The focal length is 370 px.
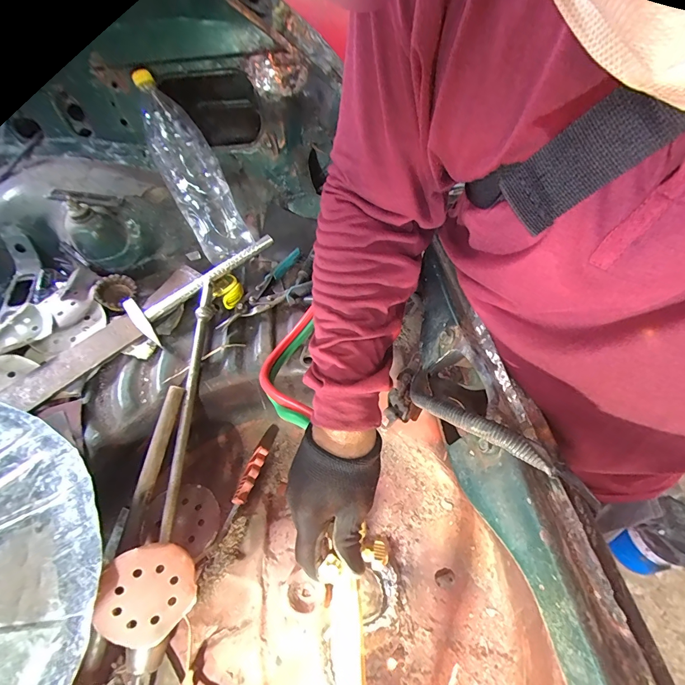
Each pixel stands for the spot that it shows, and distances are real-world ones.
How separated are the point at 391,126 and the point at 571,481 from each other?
11.03 inches

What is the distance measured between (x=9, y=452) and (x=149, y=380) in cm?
19.3

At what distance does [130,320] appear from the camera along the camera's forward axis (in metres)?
0.653

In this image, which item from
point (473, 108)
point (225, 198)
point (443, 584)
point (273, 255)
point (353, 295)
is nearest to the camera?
point (473, 108)

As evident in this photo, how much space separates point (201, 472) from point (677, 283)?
25.86 inches

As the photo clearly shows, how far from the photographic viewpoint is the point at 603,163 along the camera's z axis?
0.543 feet

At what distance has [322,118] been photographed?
70.9cm

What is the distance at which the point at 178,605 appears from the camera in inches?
18.47

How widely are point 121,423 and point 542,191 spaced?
0.597 m

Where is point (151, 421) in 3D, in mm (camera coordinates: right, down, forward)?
(-291, 120, 566)

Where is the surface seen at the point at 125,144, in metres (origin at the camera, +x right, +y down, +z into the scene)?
(-0.393, -0.360, 0.674)

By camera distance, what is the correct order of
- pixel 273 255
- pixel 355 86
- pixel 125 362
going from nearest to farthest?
pixel 355 86 → pixel 125 362 → pixel 273 255

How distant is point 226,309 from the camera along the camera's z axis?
0.674 meters

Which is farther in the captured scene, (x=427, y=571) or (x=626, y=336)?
(x=427, y=571)

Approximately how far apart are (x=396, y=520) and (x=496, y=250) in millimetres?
477

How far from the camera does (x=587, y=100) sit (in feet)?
0.546

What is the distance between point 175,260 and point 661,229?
76.5 centimetres

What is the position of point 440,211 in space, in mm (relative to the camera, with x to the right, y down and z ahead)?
(97, -129, 365)

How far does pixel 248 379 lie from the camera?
0.613 metres

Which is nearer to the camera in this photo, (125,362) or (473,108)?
(473,108)

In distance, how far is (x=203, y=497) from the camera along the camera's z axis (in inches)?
23.96

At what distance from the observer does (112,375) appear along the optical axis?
0.607 m

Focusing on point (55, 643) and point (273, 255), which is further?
point (273, 255)
